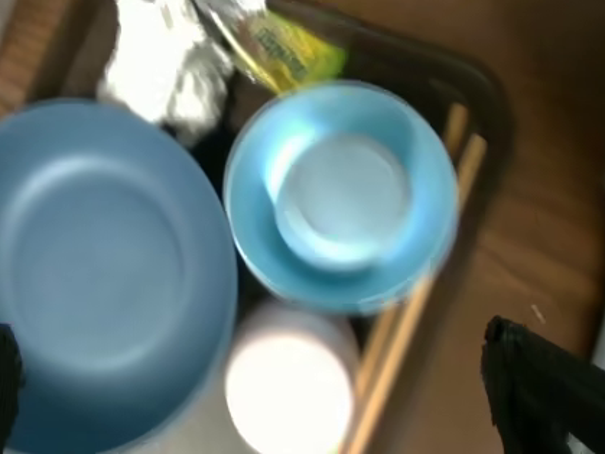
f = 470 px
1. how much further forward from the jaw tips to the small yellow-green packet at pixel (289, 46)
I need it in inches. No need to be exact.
Approx. 9 in.
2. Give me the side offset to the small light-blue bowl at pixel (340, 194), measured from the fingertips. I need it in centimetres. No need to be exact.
4 cm to the right.
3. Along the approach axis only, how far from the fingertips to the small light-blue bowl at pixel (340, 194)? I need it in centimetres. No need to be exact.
12 cm or so.
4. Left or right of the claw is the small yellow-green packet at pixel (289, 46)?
right
